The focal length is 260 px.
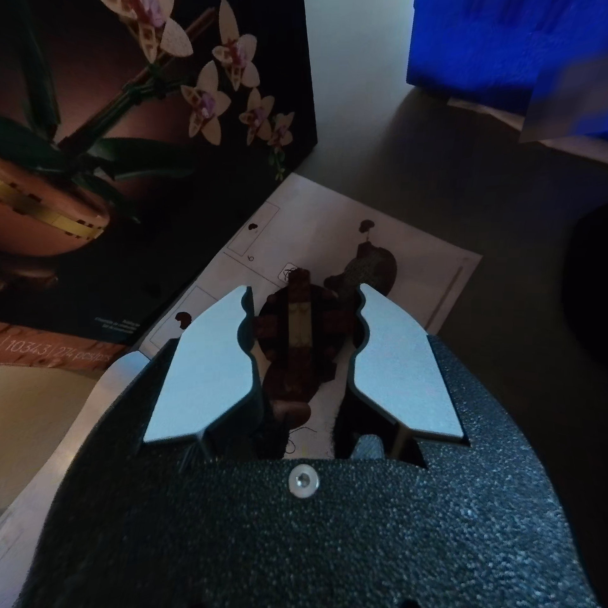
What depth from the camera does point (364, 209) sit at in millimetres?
209

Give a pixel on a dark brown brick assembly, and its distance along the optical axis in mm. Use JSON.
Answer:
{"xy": [301, 332], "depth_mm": 173}

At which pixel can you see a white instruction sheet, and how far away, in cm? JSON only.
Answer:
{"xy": [329, 217], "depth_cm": 21.2}

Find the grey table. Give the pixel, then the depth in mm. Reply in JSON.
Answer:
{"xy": [460, 171], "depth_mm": 207}

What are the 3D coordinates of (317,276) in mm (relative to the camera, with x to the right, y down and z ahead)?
(11, -21, 197)

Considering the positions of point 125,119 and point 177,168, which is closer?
point 125,119

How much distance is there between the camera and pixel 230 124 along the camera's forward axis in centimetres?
15.6

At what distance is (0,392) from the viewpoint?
0.667ft

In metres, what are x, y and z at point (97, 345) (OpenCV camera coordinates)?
(-0.140, 0.028, 0.173)

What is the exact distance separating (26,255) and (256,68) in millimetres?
155

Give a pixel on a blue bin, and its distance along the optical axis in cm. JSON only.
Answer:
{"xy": [493, 42], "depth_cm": 17.8}

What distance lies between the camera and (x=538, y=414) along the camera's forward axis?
14.9cm

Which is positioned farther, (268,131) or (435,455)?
(268,131)

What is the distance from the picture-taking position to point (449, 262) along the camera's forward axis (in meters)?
0.185

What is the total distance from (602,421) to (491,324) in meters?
0.074

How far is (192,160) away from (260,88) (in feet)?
0.206

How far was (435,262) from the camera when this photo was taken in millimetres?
187

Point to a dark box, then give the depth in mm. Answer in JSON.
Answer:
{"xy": [131, 164], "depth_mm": 127}

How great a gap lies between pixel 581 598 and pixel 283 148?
24.4cm

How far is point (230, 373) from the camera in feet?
0.254

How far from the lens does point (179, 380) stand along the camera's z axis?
0.076 metres

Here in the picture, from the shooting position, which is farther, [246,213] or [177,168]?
[246,213]
